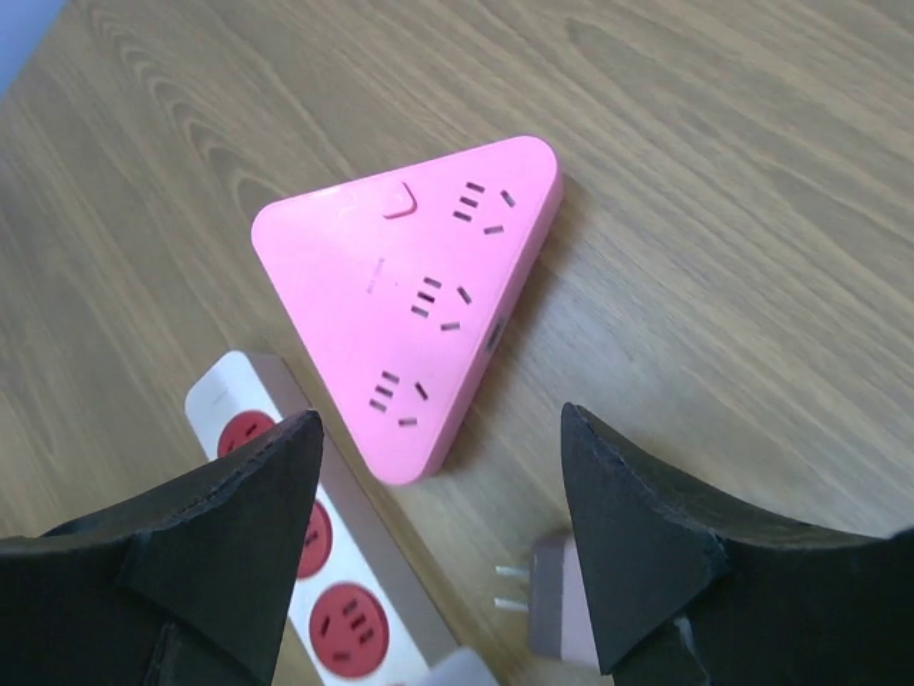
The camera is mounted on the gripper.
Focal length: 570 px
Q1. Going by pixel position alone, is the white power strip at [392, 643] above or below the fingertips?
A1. below

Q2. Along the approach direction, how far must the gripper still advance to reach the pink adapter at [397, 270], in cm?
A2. approx. 9.1 centimeters

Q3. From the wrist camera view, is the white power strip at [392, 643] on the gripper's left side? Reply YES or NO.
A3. YES

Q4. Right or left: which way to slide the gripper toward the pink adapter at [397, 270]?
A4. left

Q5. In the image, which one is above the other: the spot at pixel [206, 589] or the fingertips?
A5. the fingertips

